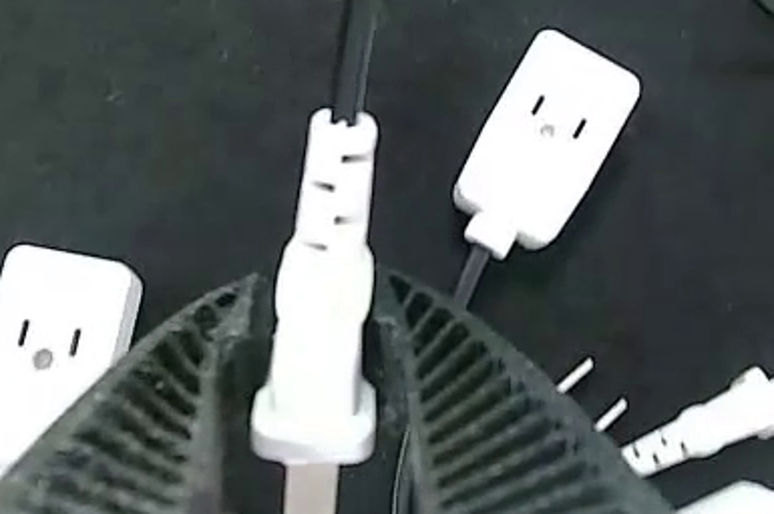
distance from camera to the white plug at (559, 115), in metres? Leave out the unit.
0.23
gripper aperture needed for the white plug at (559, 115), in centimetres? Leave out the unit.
3
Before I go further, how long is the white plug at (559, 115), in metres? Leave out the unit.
0.06
